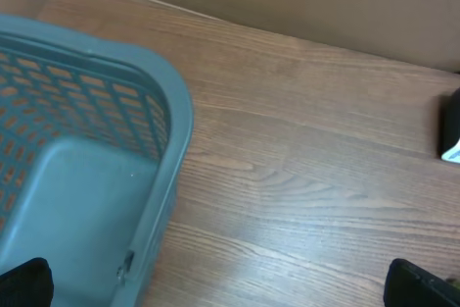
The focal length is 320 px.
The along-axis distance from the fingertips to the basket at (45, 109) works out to 34 cm.
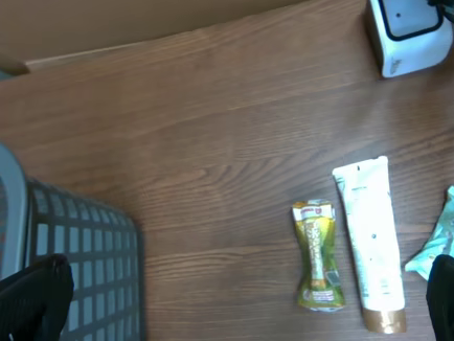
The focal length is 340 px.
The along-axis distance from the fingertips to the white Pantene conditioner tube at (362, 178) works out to 32 cm.
